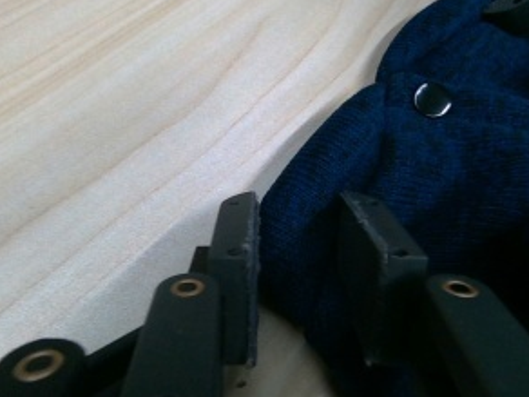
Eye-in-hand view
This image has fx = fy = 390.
1. How far away from the viewer does the snap button sit (cm)? Format: JSON
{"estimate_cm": 11.2}
2. the snap button how wide
Report lengths in cm. Format: JSON
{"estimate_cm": 1.1}
